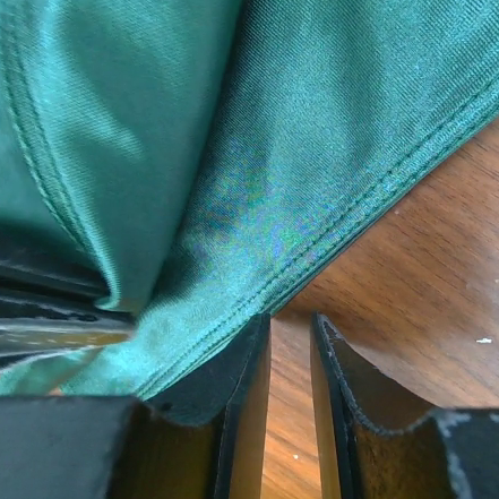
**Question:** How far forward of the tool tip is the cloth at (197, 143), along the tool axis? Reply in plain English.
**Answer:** It's 2.3 cm.

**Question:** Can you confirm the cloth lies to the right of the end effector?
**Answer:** No

